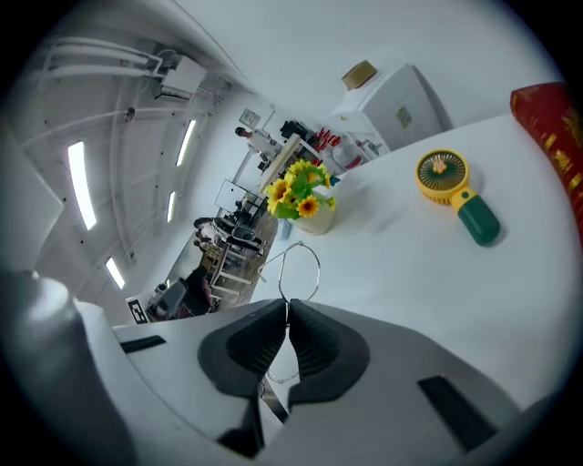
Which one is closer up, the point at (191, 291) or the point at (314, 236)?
point at (191, 291)

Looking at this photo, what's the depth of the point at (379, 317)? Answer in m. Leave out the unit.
0.16

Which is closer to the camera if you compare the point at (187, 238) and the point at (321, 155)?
point at (321, 155)

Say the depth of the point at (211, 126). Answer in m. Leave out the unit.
3.46

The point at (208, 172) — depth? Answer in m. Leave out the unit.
4.28

